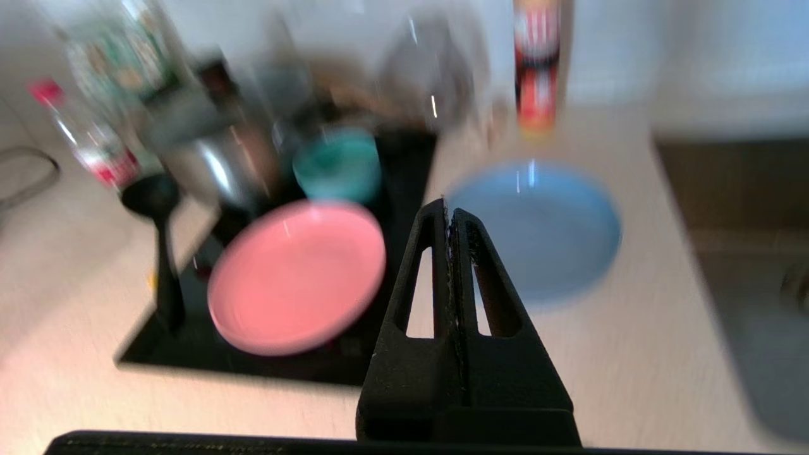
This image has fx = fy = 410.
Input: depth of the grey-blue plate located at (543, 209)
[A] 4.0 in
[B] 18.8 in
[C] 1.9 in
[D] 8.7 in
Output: [B]
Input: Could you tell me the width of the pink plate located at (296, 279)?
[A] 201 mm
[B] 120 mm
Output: [A]
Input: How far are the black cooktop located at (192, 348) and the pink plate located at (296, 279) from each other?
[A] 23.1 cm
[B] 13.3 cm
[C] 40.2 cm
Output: [B]
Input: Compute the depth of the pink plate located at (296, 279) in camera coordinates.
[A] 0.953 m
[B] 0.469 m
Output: [B]
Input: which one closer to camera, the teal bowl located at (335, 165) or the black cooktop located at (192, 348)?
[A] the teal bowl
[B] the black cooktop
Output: [B]
